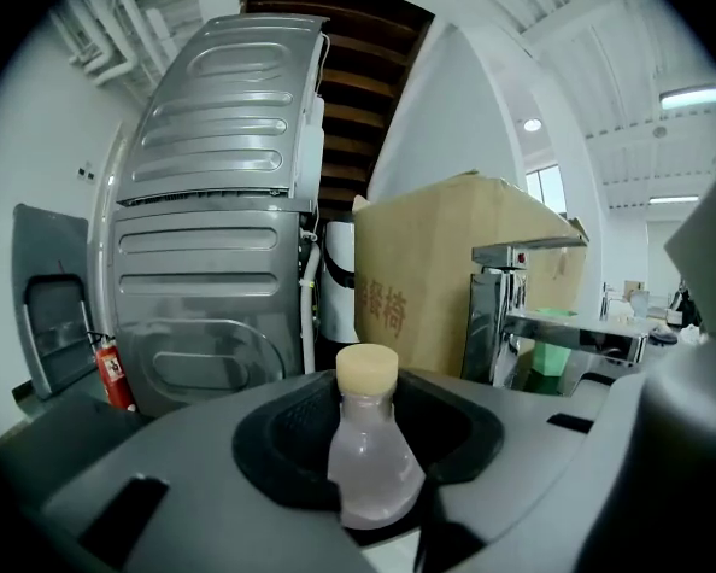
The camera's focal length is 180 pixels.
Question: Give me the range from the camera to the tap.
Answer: 132 millimetres

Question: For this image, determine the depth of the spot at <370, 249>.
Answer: 458 millimetres

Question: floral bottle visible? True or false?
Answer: false

